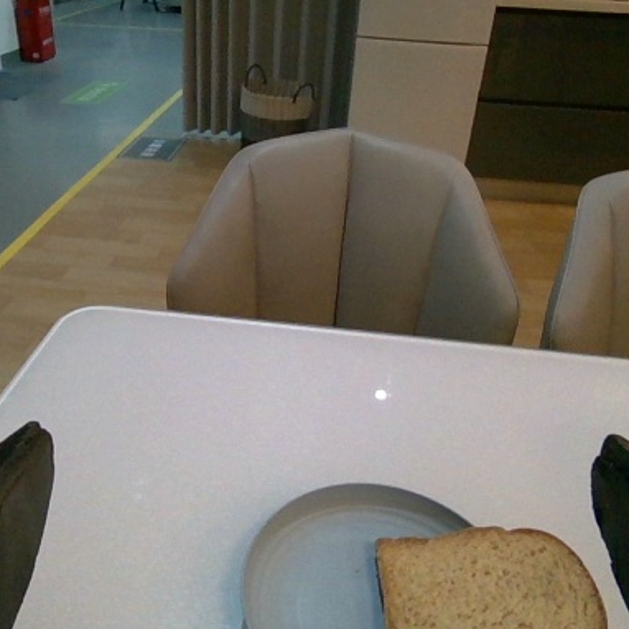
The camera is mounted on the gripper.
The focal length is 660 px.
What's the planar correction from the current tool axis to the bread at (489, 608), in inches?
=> 5.6 to the right, then 12.2 down
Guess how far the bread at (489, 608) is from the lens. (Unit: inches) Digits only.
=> 16.7
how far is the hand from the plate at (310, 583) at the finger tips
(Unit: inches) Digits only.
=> 16.6
